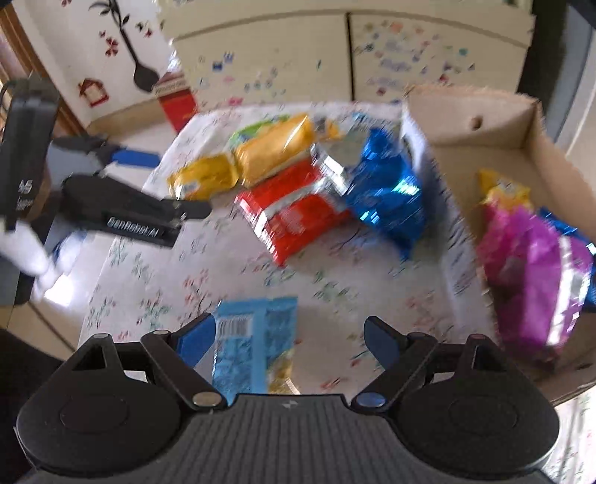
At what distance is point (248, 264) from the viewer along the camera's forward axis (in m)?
0.247

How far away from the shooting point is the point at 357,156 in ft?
0.793

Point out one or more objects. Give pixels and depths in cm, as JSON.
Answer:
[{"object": "cardboard box", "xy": [495, 123], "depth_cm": 23.2}]

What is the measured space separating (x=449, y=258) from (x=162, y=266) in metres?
0.264

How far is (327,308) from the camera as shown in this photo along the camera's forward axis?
213 millimetres

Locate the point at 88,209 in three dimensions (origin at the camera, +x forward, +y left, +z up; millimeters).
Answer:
(128, 117, 26)

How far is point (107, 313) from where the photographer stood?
246 millimetres

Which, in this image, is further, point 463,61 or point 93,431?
point 463,61

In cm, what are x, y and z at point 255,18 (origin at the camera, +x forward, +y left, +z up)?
(27.0, 4.6, 31.8)

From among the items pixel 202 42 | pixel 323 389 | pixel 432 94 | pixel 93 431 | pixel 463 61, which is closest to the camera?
pixel 93 431

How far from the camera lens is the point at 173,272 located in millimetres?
257

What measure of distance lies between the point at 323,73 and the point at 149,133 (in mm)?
952

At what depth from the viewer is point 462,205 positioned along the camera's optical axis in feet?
0.754

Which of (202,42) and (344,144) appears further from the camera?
(202,42)

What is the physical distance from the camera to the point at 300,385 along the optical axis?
7.34 inches

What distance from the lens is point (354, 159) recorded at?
0.236 metres

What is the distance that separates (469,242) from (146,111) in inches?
49.38

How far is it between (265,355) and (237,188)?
0.187 m
